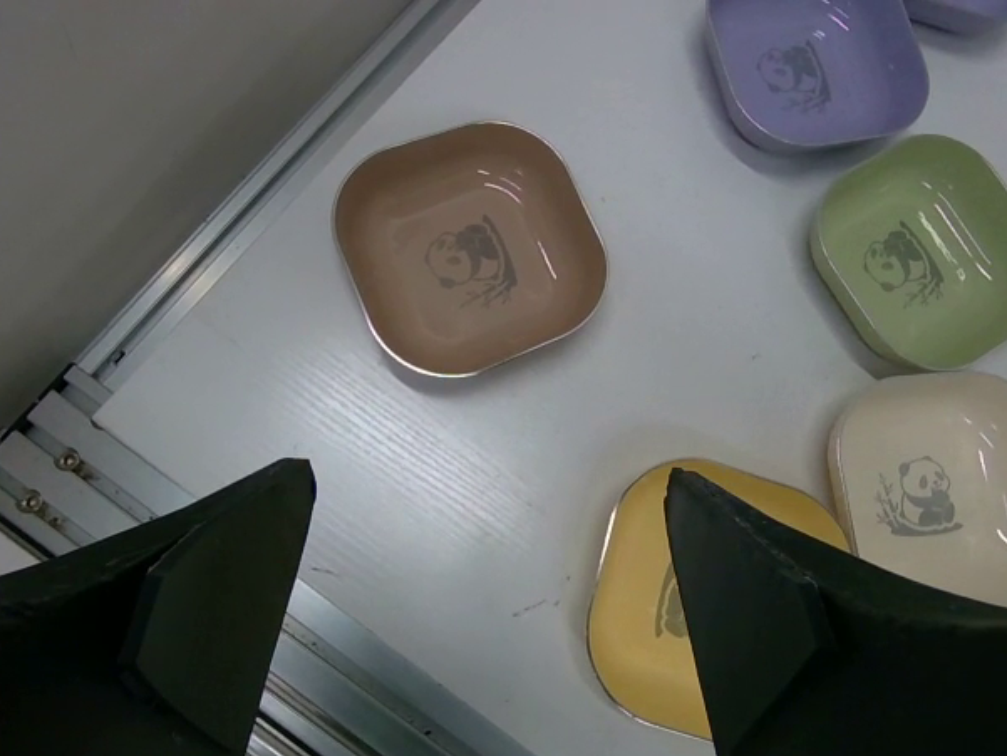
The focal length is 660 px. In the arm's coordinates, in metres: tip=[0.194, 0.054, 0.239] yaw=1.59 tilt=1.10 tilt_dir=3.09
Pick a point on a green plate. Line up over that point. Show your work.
Green plate: at (930, 255)
Where the gripper would land: (446, 525)
Gap right in the image ≈ 0.326 m
Gap up in the image ≈ 0.185 m
Image right, in the arm's axes = (cos(yaw), sin(yaw)) = (cos(1.59), sin(1.59)) = (-0.019, 1.000)
Image up, in the arm's axes = (-sin(yaw), cos(yaw)) = (-1.000, -0.019)
Move = gap right × image right + gap up × image up = 0.326 × (-0.019, 1.000) + 0.185 × (-1.000, -0.019) = (-0.191, 0.322) m
Target = tip + move = (0.194, 0.054) + (-0.191, 0.322) = (0.003, 0.376) m
Length of the move = √((-0.191)² + 0.322²) = 0.374 m
Already lined up (within 0.02 m)? 0.374 ≥ 0.02, so no
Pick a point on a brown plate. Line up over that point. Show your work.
Brown plate: at (471, 247)
Where the gripper would land: (446, 525)
Gap right in the image ≈ 0.010 m
Gap up in the image ≈ 0.169 m
Image right, in the arm's axes = (cos(yaw), sin(yaw)) = (cos(1.59), sin(1.59)) = (-0.019, 1.000)
Image up, in the arm's axes = (-sin(yaw), cos(yaw)) = (-1.000, -0.019)
Move = gap right × image right + gap up × image up = 0.010 × (-0.019, 1.000) + 0.169 × (-1.000, -0.019) = (-0.169, 0.007) m
Target = tip + move = (0.194, 0.054) + (-0.169, 0.007) = (0.025, 0.061) m
Length of the move = √((-0.169)² + 0.007²) = 0.169 m
Already lined up (within 0.02 m)? 0.169 ≥ 0.02, so no
